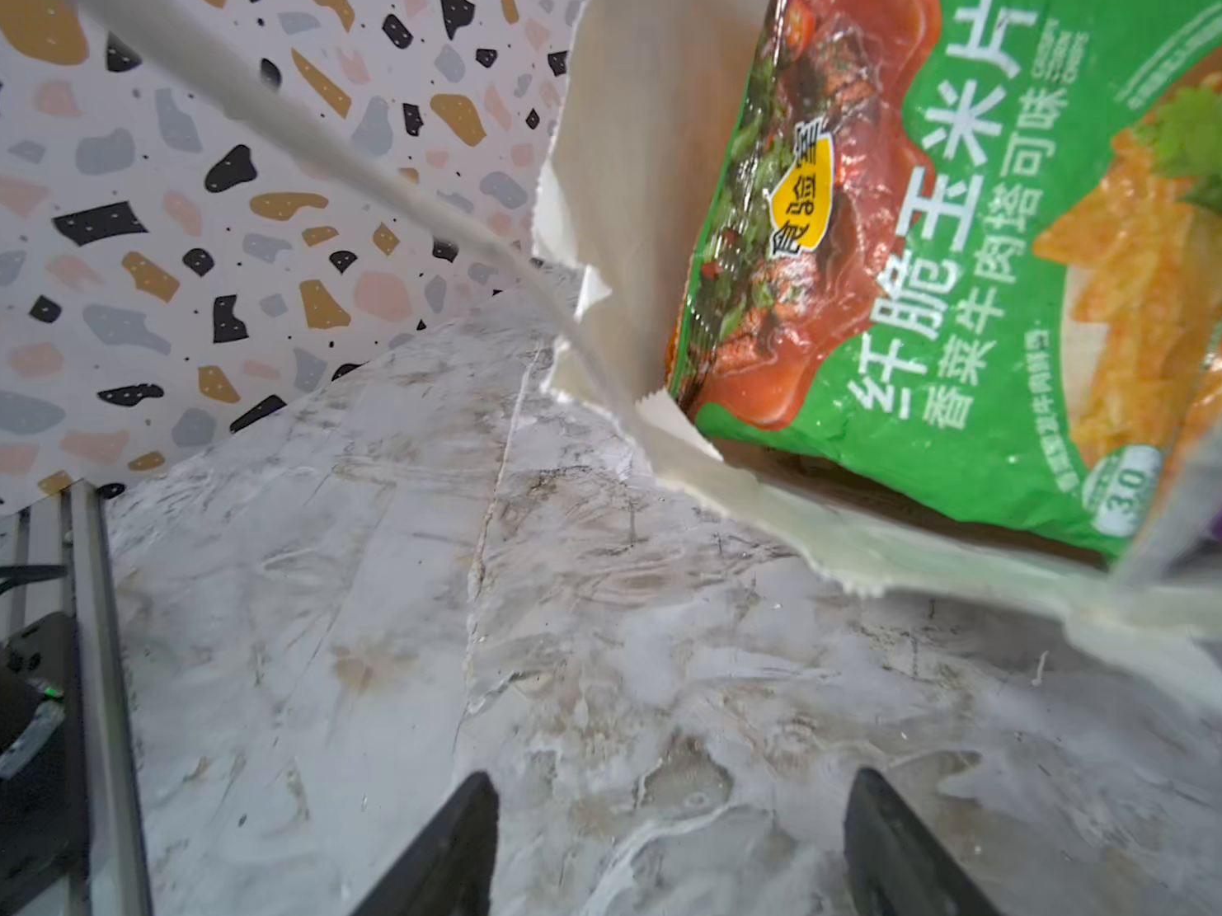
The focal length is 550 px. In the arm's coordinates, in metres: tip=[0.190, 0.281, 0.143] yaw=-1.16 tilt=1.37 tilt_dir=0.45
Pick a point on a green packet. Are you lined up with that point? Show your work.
Green packet: pixel (921, 289)
Spot straight below the gripper: below the image
Offset right in the image ~ 0.070 m
Offset up in the image ~ 0.087 m
Image right, in the arm's axes = (cos(yaw), sin(yaw)) = (cos(-1.16), sin(-1.16)) = (0.399, -0.917)
Image up, in the arm's axes = (-sin(yaw), cos(yaw)) = (0.917, 0.399)
Move = offset right * image right + offset up * image up = 0.070 * (0.399, -0.917) + 0.087 * (0.917, 0.399) = (0.108, -0.029) m
Target = tip + move = (0.190, 0.281) + (0.108, -0.029) = (0.298, 0.252) m
Distance to move = sqrt(0.108**2 + (-0.029)**2) = 0.112 m
Lined up (within 0.02 m)? 0.112 >= 0.02, so no
